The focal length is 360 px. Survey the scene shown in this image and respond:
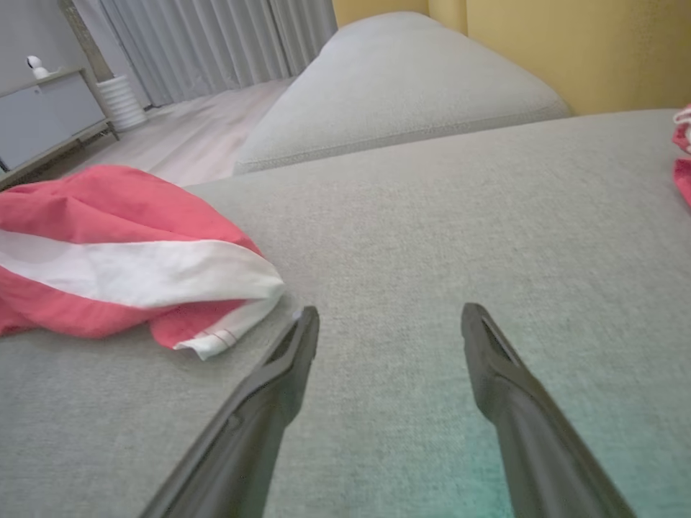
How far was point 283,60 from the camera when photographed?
3.389 m

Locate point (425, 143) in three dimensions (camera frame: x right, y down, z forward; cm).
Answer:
(7.8, -11.2, 35.0)

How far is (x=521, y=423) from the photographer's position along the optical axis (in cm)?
6.3

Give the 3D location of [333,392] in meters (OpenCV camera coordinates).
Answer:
(-0.005, 0.056, 0.145)

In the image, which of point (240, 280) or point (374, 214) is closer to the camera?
point (240, 280)

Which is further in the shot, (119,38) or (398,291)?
(119,38)

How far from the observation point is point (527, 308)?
153mm

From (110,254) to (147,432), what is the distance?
109mm

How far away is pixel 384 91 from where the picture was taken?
61.8 centimetres

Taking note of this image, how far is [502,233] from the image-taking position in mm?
199

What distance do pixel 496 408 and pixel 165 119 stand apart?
11.507 feet

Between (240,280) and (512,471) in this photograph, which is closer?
(512,471)

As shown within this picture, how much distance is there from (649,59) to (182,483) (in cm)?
59.7

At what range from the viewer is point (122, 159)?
2.298m

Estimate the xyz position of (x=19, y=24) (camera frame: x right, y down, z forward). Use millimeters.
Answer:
(-2077, -1497, 2465)

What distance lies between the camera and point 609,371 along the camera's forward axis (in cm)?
12.2

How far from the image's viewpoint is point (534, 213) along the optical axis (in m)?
0.207

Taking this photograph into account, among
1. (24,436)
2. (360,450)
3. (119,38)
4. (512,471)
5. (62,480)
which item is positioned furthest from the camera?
(119,38)

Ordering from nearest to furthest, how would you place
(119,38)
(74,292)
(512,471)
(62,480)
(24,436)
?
1. (512,471)
2. (62,480)
3. (24,436)
4. (74,292)
5. (119,38)

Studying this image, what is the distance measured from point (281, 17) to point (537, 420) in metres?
3.817

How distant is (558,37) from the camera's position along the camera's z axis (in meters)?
0.567

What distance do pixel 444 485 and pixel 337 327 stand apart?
3.28 inches

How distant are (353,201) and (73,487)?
218 millimetres
